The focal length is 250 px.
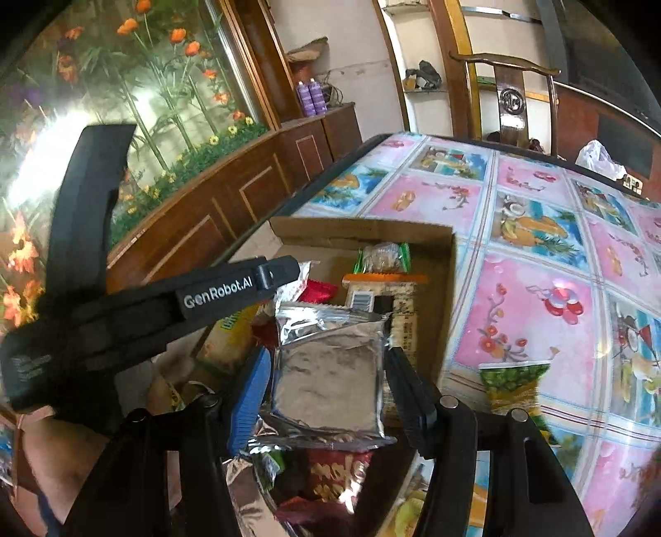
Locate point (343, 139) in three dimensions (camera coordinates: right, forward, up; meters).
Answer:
(0.099, 1.341, 0.874)

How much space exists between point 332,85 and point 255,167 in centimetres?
83.5

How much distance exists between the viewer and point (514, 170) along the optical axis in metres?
0.31

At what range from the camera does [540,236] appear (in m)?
0.20

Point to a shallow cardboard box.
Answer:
(448, 264)

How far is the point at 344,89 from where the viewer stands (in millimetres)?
1267

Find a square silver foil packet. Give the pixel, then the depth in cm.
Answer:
(330,371), 12.7 cm

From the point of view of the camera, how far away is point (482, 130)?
3.273 ft

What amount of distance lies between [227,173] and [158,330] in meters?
1.07

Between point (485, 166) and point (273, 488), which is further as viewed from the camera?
point (485, 166)

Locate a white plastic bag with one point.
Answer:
(600, 160)

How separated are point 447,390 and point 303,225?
208mm

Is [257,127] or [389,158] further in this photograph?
[257,127]

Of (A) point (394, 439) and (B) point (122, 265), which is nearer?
(A) point (394, 439)

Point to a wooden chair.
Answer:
[510, 94]

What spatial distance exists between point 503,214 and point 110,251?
3.415 feet

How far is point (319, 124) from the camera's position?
1.17m

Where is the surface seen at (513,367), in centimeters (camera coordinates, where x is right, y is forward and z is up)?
(12.2, 12.6, -5.4)

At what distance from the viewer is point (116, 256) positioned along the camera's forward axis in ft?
2.08

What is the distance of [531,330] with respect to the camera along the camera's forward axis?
0.15 meters

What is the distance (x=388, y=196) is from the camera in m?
0.32
